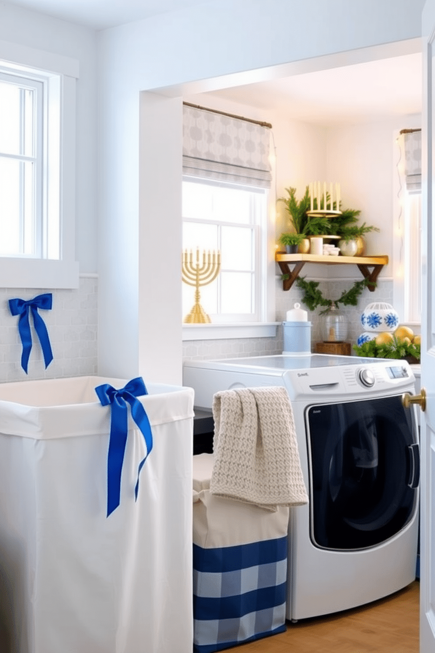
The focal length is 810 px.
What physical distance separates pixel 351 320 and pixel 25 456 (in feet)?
9.26

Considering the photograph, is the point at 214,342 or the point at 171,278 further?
the point at 214,342

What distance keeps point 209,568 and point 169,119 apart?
5.61 feet

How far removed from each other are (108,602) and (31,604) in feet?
0.75

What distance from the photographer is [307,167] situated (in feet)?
15.4

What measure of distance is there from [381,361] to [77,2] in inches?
75.6

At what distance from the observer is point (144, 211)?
313cm

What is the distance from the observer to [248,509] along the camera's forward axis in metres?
2.87

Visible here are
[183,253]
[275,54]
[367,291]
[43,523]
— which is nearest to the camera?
[43,523]

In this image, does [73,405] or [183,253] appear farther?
[183,253]

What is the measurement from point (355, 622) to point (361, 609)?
149 millimetres

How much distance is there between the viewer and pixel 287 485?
9.36 ft

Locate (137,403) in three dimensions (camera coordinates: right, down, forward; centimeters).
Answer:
(-24, 23, 242)

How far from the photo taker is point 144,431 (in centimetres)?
242

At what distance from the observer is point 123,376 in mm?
3184

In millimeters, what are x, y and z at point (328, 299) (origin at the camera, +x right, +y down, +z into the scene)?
(666, -165, 4887)

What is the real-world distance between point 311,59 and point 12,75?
1148 millimetres

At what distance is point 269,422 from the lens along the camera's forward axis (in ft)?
9.39

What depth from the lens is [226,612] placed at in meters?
2.84

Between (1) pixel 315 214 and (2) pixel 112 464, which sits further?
(1) pixel 315 214

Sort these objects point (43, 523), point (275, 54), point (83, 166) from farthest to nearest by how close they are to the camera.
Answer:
point (83, 166)
point (275, 54)
point (43, 523)

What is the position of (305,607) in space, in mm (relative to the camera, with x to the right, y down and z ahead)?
(329, 1051, 3045)

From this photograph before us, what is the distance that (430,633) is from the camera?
6.16 feet
